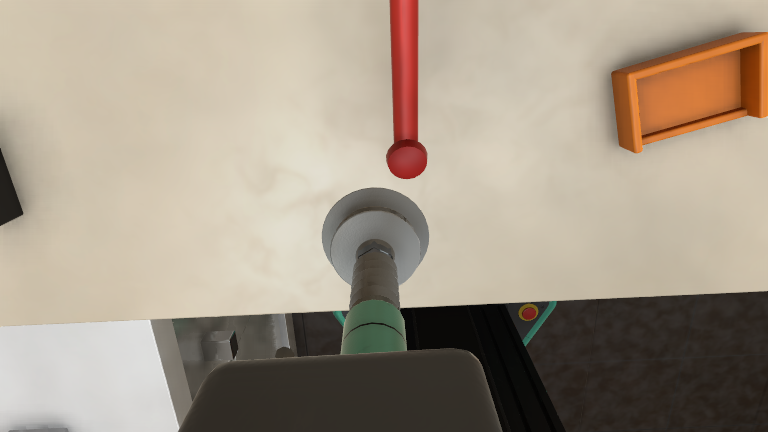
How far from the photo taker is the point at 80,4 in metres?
0.297

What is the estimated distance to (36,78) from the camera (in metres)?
0.313

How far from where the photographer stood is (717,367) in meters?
1.474

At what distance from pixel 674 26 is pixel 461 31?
0.144m

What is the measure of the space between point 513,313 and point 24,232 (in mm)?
973

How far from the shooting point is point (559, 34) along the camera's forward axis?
0.308 m

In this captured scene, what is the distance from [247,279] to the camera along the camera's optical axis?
14.66 inches

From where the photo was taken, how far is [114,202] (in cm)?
34.7

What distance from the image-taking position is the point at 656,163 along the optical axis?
13.46 inches

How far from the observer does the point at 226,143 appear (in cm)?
33.2

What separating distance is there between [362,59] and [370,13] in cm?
2.9

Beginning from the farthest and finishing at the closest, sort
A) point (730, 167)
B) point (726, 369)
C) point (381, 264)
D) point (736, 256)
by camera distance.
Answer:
point (726, 369) > point (736, 256) > point (730, 167) > point (381, 264)

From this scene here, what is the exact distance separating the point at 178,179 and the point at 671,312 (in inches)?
59.57

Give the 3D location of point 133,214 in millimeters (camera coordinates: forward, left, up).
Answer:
(351, 193, 1)

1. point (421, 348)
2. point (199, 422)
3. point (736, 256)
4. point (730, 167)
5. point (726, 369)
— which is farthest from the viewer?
point (726, 369)

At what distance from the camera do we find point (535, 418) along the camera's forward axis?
743 millimetres

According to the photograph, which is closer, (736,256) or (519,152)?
(519,152)

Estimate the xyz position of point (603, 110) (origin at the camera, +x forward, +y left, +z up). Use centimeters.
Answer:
(32.7, -15.8, 7.6)

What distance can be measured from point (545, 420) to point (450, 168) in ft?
1.907

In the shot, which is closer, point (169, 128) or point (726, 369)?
point (169, 128)

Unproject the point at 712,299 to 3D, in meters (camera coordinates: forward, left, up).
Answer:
(1.380, -0.998, -0.254)

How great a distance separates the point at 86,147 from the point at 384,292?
0.299 metres
